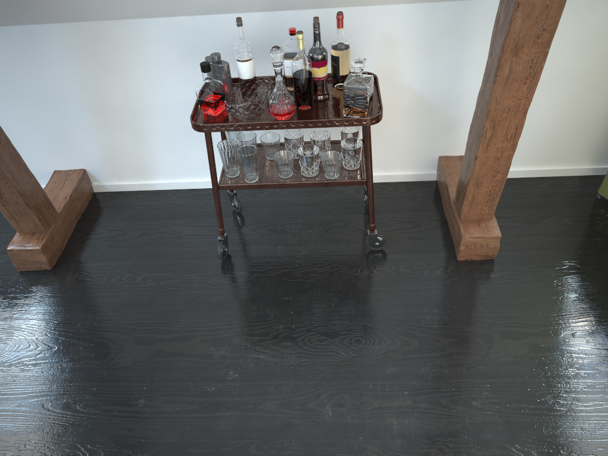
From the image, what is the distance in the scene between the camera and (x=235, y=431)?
1879mm

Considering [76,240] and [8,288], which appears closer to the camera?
[8,288]

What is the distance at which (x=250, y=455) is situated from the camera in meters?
1.81

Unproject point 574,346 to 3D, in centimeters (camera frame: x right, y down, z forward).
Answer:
(105, 46, 205)

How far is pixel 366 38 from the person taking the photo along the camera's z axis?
7.78 feet

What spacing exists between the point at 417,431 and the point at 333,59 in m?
1.47

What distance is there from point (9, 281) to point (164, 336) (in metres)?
0.90

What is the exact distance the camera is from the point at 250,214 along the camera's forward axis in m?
2.76

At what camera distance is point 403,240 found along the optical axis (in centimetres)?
254

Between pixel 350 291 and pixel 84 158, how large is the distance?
163cm

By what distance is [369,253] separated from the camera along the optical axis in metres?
2.49

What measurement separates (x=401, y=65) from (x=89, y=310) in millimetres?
1803

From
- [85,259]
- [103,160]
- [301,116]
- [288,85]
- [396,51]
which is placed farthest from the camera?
[103,160]

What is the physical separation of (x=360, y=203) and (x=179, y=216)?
96cm

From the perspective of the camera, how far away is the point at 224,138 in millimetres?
2481

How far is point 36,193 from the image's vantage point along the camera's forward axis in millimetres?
2451

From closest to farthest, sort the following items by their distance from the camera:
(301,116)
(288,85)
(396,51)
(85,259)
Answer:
1. (301,116)
2. (288,85)
3. (396,51)
4. (85,259)

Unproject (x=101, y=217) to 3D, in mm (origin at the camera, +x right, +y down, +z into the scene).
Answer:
(-1090, -59, 2830)

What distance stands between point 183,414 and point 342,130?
1.37 meters

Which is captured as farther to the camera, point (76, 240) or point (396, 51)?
point (76, 240)

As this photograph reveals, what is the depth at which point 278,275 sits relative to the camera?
2.43 m

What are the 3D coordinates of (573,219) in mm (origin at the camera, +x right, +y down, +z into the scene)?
(1318, -42, 2577)

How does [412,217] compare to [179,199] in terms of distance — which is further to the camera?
[179,199]
